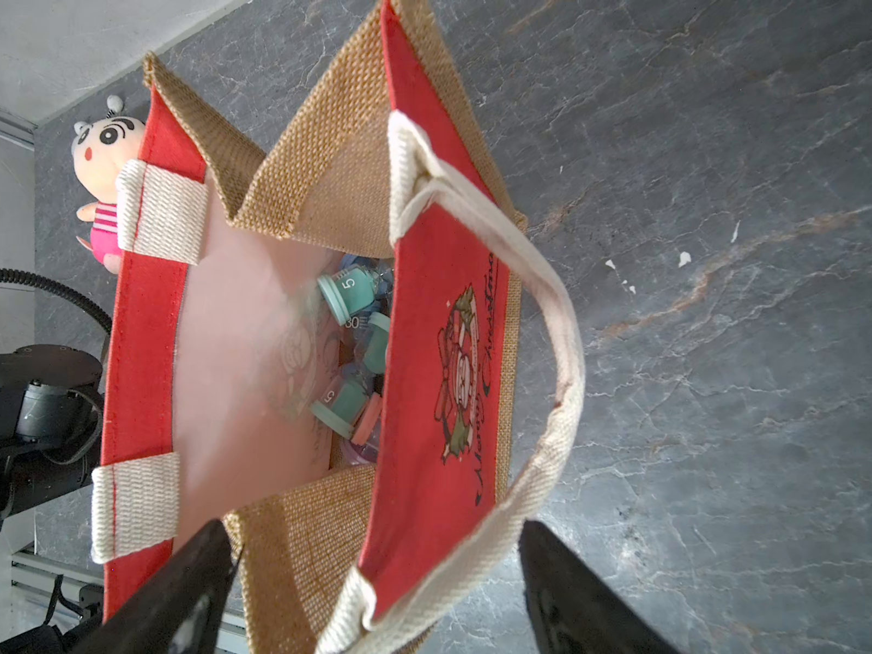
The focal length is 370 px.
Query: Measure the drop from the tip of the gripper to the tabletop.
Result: The tips are 25.4 cm up.
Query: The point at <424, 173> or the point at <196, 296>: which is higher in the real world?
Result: The point at <424, 173> is higher.
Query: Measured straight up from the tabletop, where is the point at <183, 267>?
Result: Its height is 21.2 cm.
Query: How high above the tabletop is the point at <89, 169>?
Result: It's 8.9 cm up.
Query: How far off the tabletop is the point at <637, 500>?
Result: Its height is 0.0 cm.
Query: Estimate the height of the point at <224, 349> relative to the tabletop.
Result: Its height is 18.3 cm.
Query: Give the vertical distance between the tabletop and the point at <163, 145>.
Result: It's 23.2 cm up.
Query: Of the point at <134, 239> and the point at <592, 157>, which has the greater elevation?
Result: The point at <134, 239> is higher.
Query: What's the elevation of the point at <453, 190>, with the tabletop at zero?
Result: Its height is 23.4 cm.
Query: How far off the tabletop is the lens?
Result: The camera is at 34.4 cm.
